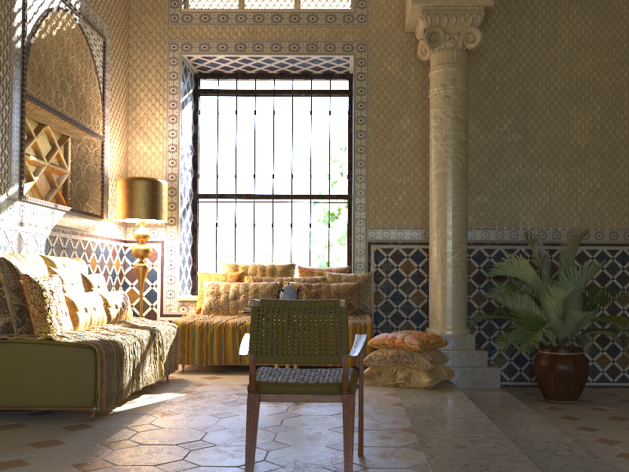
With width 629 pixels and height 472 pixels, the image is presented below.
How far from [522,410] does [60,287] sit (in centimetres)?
529

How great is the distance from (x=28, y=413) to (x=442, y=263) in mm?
5818

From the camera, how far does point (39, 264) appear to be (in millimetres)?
7058

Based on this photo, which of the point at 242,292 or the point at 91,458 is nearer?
the point at 91,458

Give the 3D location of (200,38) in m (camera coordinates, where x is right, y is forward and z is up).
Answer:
(-1.85, 11.11, 3.20)

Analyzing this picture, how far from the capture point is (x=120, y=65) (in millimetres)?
10755

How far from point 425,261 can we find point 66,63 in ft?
19.4

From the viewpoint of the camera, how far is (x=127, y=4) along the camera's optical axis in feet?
36.3

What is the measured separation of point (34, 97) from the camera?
7797mm

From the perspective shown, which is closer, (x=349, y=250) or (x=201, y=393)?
(x=201, y=393)

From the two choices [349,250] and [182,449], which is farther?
[349,250]

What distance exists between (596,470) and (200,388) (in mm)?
4643

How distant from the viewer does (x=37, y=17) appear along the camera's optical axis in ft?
26.1

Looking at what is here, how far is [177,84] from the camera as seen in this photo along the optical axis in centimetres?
1108

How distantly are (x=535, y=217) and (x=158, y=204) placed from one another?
5890 mm

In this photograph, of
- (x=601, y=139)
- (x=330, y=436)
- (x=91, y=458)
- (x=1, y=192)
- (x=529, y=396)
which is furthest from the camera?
(x=601, y=139)

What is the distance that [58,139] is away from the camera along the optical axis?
919 centimetres

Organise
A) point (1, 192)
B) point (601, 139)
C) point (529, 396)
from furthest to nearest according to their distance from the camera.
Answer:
1. point (601, 139)
2. point (529, 396)
3. point (1, 192)

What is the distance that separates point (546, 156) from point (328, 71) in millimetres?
4003

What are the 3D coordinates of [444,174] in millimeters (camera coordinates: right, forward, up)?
(1922, 9859, 914)

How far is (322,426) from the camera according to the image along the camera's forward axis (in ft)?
19.7

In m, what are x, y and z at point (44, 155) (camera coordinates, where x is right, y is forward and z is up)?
(-3.46, 8.79, 1.03)

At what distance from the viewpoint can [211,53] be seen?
11.1m
